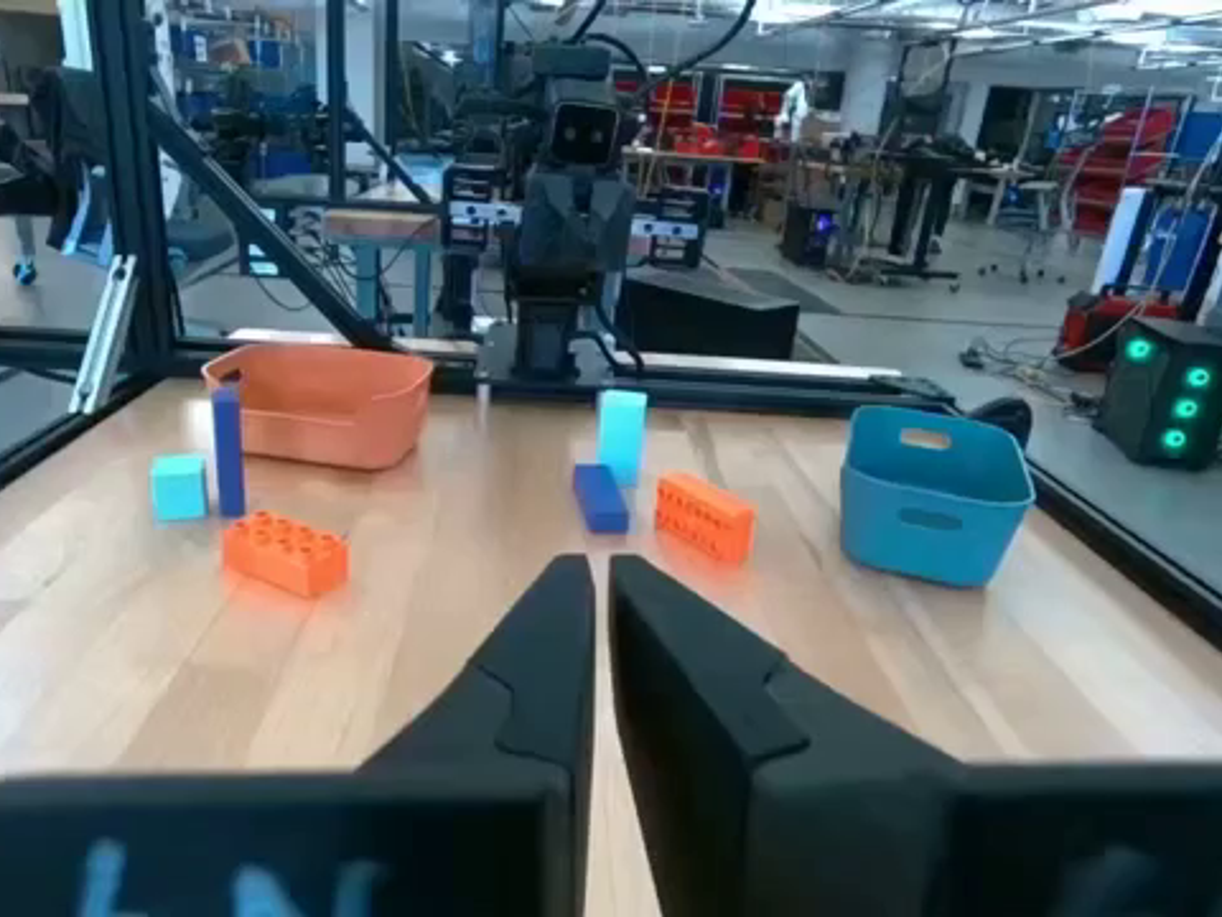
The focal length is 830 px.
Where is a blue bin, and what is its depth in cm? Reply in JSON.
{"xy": [950, 538], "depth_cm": 45.9}
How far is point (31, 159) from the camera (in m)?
0.930
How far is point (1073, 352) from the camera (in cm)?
402.7
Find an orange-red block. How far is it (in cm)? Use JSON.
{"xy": [701, 513], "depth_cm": 49.1}
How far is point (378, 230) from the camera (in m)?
1.916
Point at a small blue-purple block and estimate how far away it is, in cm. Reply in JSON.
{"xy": [599, 495], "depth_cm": 53.3}
